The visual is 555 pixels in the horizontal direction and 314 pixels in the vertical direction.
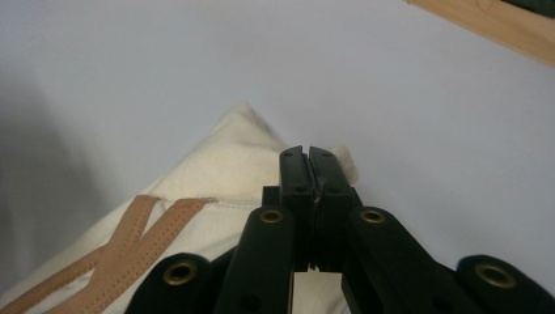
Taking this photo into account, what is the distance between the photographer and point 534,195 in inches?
6.46

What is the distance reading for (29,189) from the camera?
19.7cm

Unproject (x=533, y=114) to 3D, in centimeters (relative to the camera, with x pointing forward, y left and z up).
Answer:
(19.4, -17.7, 3.0)

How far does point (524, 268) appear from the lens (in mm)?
145

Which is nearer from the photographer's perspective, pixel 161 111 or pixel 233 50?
pixel 161 111

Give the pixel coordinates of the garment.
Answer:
(223,177)

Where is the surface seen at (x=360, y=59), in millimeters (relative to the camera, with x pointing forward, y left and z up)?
(238, -71, 82)

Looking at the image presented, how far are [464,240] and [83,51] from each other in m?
0.356

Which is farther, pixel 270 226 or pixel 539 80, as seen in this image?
pixel 539 80

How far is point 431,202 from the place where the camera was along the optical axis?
0.549ft

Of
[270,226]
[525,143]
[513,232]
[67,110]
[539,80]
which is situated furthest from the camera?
[67,110]

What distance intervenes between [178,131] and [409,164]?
6.44 inches

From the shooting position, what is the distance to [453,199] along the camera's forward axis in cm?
16.7

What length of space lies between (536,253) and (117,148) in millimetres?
267

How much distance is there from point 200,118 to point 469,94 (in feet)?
0.661

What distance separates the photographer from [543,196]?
0.536 feet

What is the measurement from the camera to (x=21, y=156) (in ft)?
0.703

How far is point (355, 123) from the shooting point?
0.203m
